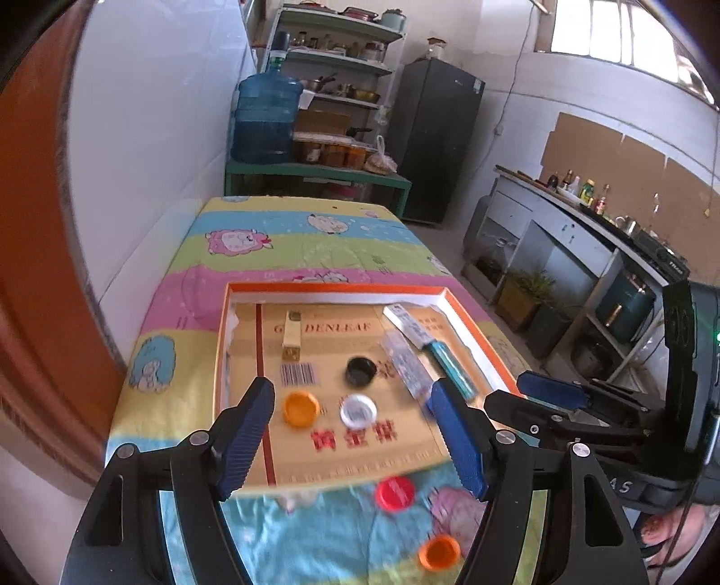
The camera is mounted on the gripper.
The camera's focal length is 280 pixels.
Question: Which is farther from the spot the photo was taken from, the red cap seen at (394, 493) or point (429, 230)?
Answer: My answer is point (429, 230).

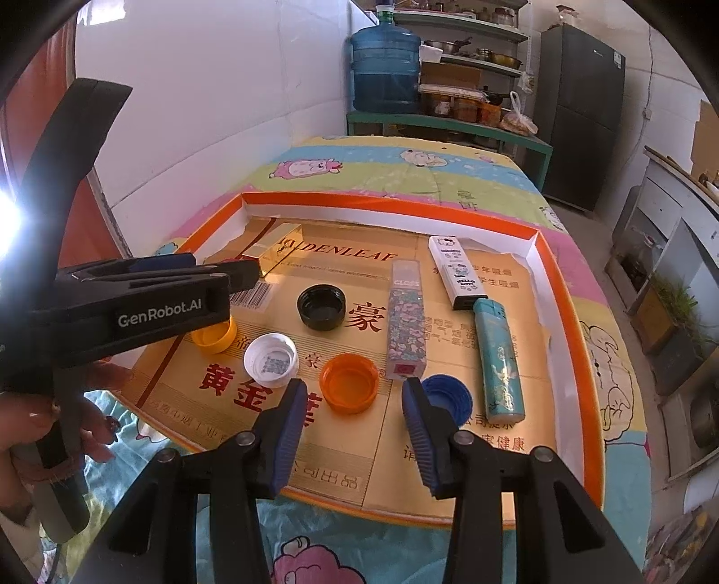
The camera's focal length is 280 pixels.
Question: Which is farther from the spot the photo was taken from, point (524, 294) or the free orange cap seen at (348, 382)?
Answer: My answer is point (524, 294).

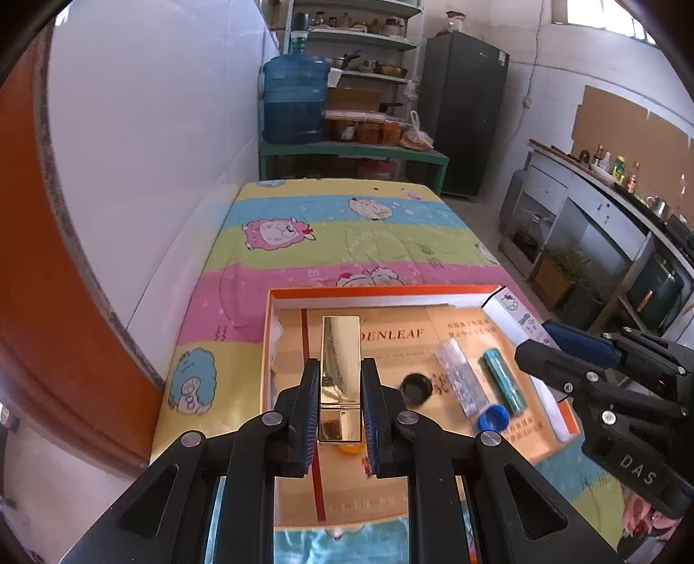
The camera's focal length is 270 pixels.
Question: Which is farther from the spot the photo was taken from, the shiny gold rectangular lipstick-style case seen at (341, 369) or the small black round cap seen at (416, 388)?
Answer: My answer is the small black round cap.

